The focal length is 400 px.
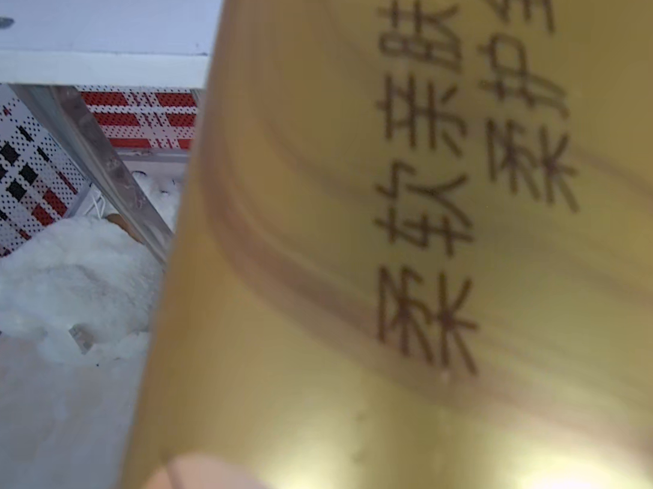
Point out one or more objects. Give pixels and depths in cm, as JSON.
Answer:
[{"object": "top board", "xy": [91, 8], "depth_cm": 25.1}]

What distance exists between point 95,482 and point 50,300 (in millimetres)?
172

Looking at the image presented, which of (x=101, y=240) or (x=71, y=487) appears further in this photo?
(x=101, y=240)

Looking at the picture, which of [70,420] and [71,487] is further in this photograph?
[70,420]

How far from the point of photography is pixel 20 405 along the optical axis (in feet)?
1.689

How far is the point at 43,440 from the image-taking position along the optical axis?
1.594 ft

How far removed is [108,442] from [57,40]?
38.2cm

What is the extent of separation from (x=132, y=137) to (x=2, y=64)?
590 mm

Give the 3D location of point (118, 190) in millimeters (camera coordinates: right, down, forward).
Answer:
(-132, -31, 313)

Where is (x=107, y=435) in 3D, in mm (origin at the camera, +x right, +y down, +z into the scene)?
(-221, 190, 475)

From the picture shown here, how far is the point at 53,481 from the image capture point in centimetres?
45.8

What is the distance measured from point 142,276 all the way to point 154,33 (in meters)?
0.322

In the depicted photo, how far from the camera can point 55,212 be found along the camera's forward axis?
29.34 inches

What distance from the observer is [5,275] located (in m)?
0.472

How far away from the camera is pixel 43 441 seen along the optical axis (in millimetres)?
485

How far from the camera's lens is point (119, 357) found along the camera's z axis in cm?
49.3

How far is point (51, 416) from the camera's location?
0.501 metres
